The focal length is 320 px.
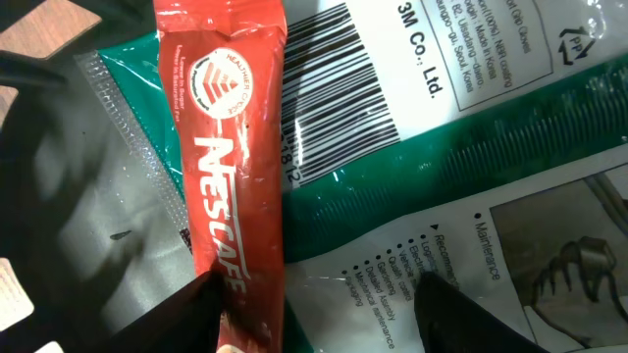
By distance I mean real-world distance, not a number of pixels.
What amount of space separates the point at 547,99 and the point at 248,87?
72mm

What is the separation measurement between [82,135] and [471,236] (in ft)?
0.386

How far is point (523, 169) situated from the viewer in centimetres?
8.1

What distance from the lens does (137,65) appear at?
8.6cm

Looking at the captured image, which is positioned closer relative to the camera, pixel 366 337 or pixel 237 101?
pixel 237 101

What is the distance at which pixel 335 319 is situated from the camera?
0.096 meters

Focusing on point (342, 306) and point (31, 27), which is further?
point (342, 306)

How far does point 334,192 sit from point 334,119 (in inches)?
0.79

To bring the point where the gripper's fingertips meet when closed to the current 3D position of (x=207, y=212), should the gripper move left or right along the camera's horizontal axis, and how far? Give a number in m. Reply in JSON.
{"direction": "left", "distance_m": 0.027}

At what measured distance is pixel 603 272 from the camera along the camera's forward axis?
8.4cm

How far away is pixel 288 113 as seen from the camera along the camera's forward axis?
85mm

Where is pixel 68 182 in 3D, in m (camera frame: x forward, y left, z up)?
(0.100, 0.079, -0.002)

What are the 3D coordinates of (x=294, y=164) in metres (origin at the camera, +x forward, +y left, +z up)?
(0.088, 0.006, 0.004)

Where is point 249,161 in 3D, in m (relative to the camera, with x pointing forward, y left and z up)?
(0.076, 0.016, 0.004)

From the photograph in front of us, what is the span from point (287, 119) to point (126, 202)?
62 millimetres

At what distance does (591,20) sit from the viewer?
0.073 metres

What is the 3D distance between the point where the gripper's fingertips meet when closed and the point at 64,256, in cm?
8.2

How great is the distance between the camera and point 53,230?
10.2 centimetres

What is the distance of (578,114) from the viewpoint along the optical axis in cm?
7.6

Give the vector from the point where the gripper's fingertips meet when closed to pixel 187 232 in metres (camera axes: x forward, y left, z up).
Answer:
(0.009, 0.041, 0.016)

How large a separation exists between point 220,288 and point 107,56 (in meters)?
0.070

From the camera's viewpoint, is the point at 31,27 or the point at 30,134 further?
the point at 30,134

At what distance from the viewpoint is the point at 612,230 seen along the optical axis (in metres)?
0.081

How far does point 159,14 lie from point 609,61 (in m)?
0.107
